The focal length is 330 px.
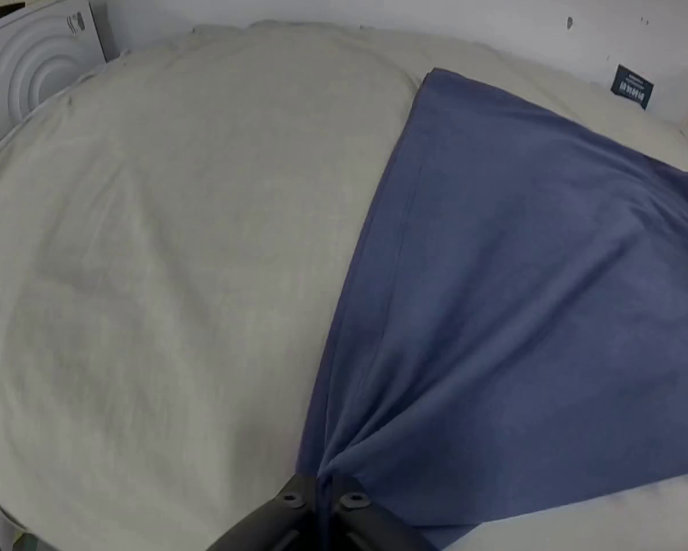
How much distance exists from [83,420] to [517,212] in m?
0.286

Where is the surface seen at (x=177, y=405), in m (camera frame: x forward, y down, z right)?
(0.121, 0.054, -0.072)

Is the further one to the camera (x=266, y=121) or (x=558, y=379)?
(x=266, y=121)

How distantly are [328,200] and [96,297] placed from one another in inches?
6.05

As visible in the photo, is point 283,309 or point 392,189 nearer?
point 283,309

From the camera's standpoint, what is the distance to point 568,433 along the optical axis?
119 mm

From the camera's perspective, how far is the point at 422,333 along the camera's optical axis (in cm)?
14.5

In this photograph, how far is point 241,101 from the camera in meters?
0.319

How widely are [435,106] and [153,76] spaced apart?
1.549ft

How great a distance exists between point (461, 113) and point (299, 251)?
9.47 inches

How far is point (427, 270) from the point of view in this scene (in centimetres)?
17.1

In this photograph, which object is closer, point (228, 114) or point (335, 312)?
point (335, 312)

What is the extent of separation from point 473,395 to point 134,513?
154mm

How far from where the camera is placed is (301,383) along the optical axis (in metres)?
0.131

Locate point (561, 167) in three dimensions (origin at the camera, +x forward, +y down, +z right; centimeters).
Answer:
(25.6, -10.8, 20.0)

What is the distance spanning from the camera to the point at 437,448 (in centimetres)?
11.5

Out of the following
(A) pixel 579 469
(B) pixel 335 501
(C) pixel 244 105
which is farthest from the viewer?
(C) pixel 244 105

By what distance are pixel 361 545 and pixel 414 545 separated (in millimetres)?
13

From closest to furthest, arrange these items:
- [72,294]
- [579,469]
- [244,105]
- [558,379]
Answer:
1. [579,469]
2. [558,379]
3. [72,294]
4. [244,105]

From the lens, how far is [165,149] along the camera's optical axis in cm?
25.8

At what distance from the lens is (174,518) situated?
0.091m

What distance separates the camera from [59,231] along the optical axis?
0.194m

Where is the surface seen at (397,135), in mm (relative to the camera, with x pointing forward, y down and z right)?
(266, -121, 45)
